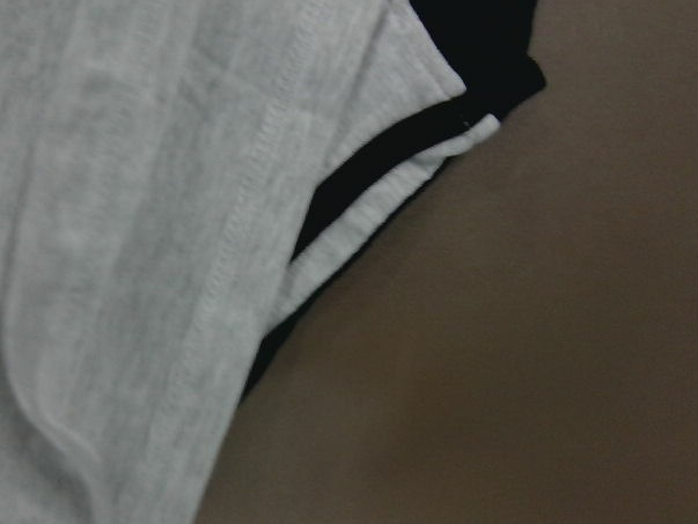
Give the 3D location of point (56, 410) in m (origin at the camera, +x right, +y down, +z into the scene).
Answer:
(-0.083, 0.042, 0.151)

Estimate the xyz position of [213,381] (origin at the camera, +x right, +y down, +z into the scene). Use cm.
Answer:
(-4.1, 3.6, 16.2)

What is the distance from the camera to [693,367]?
0.20m

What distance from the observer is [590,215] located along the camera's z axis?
18.8cm

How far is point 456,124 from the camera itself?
167 millimetres

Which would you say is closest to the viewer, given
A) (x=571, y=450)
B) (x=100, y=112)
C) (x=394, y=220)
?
(x=100, y=112)

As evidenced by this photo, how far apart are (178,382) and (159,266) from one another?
35 mm

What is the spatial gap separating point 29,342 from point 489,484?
0.513ft

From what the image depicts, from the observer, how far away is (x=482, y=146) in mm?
176

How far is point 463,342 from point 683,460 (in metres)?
0.11

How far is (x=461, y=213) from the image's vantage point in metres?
0.18

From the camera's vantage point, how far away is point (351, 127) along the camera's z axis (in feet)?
0.53

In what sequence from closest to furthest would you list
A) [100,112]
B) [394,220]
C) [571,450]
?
1. [100,112]
2. [394,220]
3. [571,450]

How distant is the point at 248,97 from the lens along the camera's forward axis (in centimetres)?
15.5

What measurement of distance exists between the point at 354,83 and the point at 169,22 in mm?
54

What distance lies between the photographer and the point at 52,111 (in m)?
0.14

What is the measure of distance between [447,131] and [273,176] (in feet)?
0.18

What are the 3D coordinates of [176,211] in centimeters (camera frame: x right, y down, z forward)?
(-4.9, -1.5, 15.4)

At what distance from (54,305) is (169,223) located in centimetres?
3.9

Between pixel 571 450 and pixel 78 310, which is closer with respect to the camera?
pixel 78 310

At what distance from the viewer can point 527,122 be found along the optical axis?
179 mm

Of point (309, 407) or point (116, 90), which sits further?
point (309, 407)
